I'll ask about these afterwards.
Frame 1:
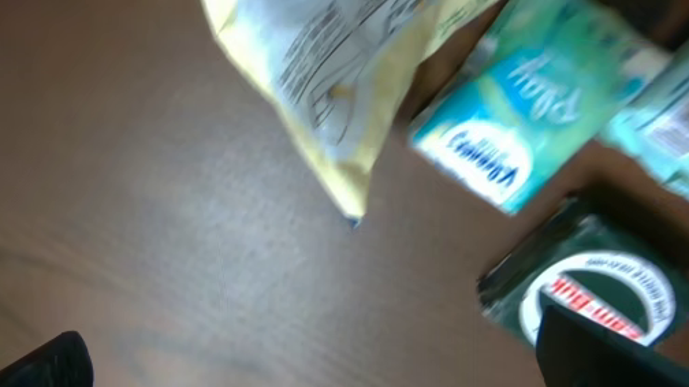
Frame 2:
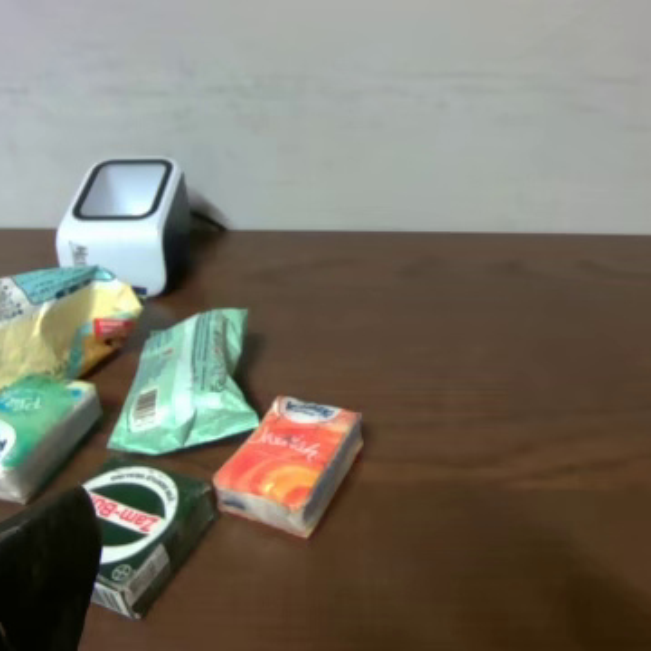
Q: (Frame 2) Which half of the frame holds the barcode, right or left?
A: Left.
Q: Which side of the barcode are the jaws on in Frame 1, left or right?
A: Left.
